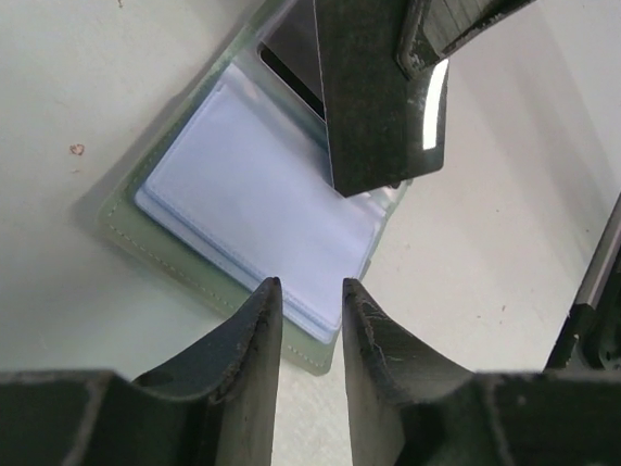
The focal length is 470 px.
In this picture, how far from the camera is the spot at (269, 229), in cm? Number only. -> 17.6
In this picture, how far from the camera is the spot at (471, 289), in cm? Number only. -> 25.7
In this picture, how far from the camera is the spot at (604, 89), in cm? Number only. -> 40.4
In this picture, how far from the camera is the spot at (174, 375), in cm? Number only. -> 7.5
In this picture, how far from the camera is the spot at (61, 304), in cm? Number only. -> 14.0
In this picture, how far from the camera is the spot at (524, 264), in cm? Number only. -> 29.2
